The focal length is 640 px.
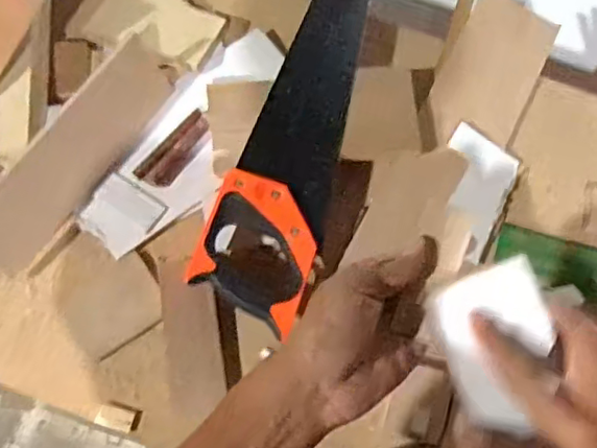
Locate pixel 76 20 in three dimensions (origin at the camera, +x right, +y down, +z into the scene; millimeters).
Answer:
(-241, -224, 738)

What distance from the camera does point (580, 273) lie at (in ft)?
2.10

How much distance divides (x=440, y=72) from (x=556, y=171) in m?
0.17

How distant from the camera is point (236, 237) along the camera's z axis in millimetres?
656

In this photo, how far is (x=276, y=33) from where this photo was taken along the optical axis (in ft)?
2.42

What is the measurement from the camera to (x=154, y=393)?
0.62 metres

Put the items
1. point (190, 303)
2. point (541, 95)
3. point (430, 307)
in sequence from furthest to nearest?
point (541, 95) → point (190, 303) → point (430, 307)

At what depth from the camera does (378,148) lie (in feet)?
2.20

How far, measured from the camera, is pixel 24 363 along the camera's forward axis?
2.116ft

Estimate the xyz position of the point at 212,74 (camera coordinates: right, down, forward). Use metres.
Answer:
(-0.091, -0.161, 0.704)

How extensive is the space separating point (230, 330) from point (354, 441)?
16.0cm

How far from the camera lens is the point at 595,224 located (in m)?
0.65

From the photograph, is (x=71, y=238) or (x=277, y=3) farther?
(x=277, y=3)

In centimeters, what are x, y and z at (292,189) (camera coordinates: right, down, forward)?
(-0.4, -3.4, 64.7)

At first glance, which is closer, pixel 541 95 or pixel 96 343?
pixel 96 343

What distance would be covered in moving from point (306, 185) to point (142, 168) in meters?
0.17

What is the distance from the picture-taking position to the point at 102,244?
2.147 ft

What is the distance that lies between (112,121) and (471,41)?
1.299ft

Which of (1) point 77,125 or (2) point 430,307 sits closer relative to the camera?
(2) point 430,307

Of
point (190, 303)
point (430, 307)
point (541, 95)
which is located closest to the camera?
point (430, 307)

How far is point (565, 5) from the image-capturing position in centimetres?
97.8

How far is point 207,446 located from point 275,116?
38.1 cm

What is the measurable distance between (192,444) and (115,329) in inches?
11.66
